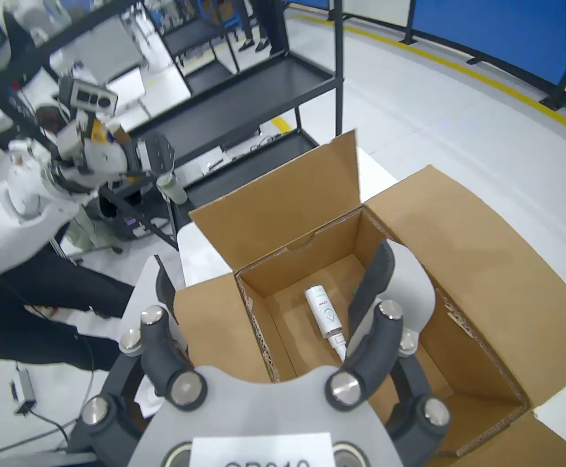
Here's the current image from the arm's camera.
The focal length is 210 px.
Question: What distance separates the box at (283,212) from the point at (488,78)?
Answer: Best guess: 253.5 centimetres.

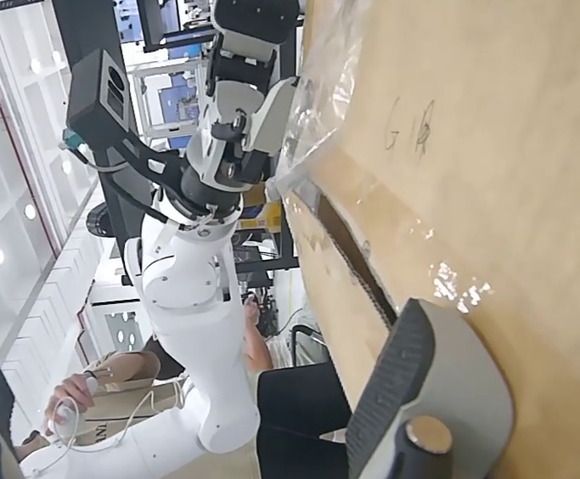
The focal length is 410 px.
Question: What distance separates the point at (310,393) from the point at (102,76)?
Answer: Best guess: 73.8 centimetres.

